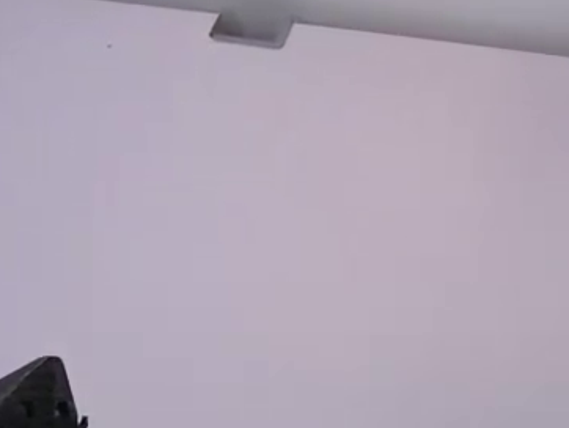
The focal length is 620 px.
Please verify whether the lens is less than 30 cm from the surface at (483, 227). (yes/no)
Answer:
No
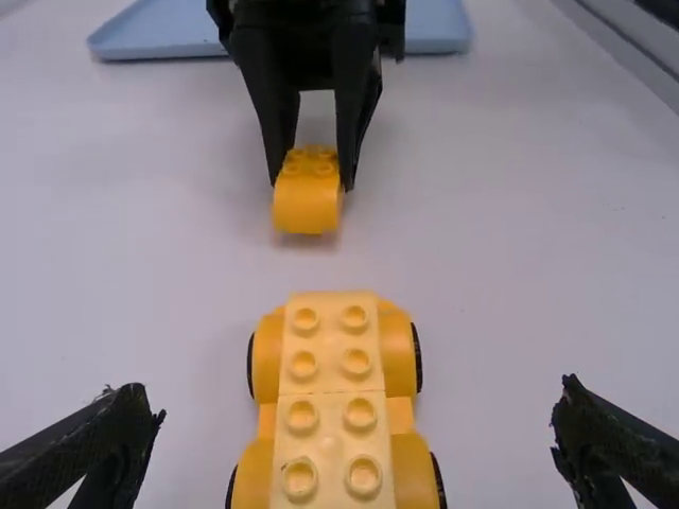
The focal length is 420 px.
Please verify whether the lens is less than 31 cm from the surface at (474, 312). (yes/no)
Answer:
Yes
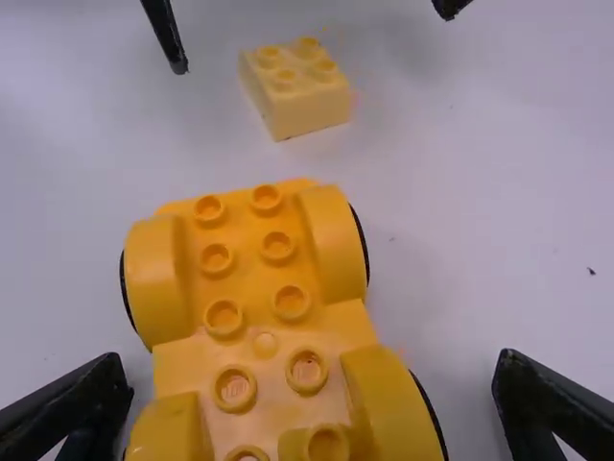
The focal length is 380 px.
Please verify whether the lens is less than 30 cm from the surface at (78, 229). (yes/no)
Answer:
Yes
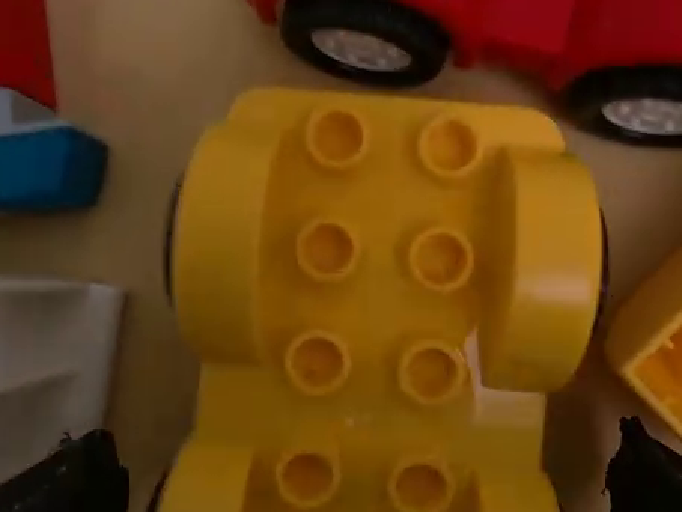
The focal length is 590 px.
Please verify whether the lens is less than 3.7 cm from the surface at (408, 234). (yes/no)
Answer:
No
